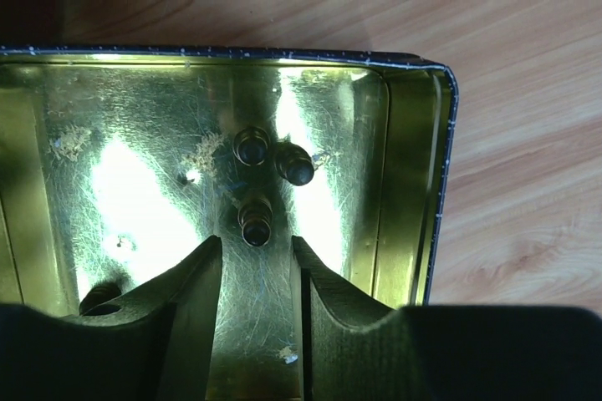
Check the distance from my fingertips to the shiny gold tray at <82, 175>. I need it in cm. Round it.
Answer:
8 centimeters
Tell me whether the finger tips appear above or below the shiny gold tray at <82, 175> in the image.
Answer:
below
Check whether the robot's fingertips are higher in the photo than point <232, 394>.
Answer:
yes
